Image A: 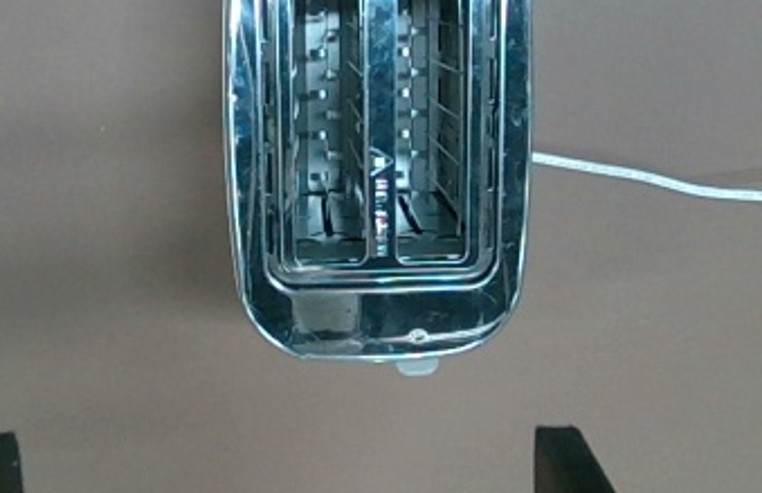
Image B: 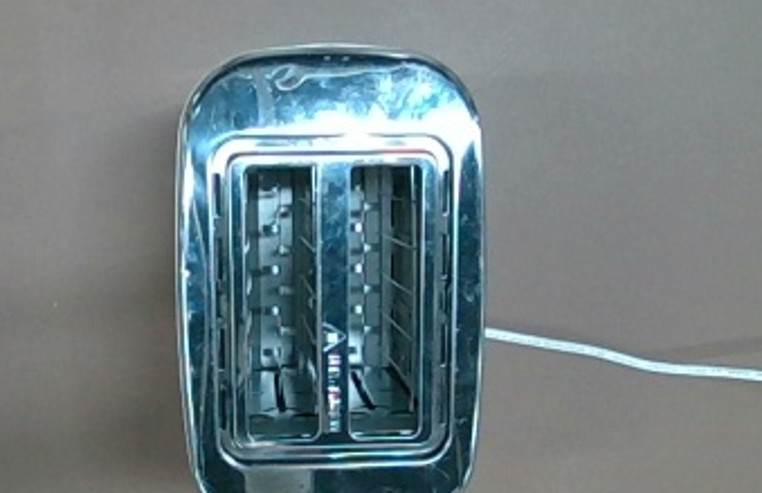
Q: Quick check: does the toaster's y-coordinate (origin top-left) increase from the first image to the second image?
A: yes
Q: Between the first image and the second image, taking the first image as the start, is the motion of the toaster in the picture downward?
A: yes
